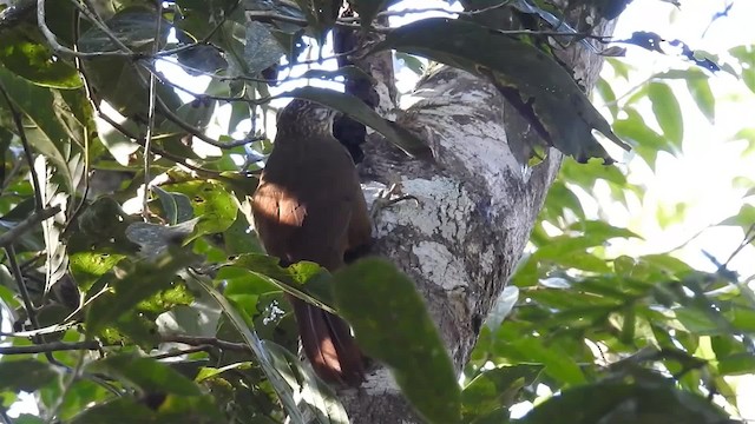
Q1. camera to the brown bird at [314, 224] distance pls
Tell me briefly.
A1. Looks like 124.9 centimetres.

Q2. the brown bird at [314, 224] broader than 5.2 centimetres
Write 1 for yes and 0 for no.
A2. 1

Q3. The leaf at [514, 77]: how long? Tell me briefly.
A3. Best guess, 16.7 centimetres.

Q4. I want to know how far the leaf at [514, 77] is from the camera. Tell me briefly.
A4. That's 94.5 centimetres.

